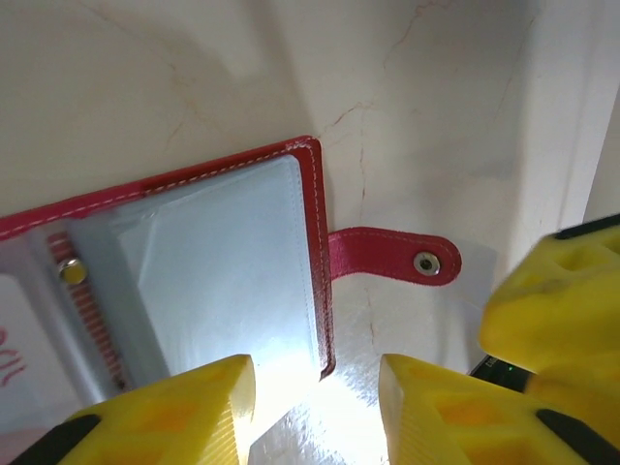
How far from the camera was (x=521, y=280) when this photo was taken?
3.86 inches

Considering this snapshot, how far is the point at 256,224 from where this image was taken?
0.362 ft

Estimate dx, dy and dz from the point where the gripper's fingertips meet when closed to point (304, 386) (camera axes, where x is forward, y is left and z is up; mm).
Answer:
(55, 4, -25)

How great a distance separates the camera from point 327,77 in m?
0.128

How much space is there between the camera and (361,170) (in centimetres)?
15.3

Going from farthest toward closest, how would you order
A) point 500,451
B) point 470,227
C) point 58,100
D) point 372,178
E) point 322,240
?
point 470,227 → point 372,178 → point 322,240 → point 58,100 → point 500,451

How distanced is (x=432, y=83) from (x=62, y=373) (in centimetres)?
17.1

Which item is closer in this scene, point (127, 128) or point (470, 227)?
point (127, 128)

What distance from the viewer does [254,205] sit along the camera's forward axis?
108 millimetres

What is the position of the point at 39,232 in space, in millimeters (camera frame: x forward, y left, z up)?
(81, 58, 0)

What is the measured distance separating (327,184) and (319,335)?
0.060 meters

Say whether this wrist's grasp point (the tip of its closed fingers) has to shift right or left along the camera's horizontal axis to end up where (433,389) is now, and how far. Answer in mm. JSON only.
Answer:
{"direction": "right", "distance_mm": 21}

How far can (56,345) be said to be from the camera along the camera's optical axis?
84mm

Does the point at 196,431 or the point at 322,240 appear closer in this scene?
the point at 196,431

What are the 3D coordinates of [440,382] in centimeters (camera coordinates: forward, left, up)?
(7.4, -2.5, -2.9)

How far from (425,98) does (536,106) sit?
0.146 meters

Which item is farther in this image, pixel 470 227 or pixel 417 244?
pixel 470 227

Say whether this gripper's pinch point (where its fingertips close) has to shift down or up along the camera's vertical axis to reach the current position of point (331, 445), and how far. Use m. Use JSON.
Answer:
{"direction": "down", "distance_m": 0.077}

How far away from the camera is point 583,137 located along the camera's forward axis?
375 mm

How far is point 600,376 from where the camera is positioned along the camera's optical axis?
68 mm

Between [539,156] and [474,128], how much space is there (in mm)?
127

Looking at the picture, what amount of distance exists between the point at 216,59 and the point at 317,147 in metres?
0.045

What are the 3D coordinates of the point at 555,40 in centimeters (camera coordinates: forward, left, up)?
(25.7, -16.7, 13.1)

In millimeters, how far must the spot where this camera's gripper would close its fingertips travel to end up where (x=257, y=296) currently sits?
34

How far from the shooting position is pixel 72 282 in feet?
0.279

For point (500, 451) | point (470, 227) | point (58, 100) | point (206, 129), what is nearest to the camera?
point (500, 451)

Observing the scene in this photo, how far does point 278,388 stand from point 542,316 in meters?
0.089
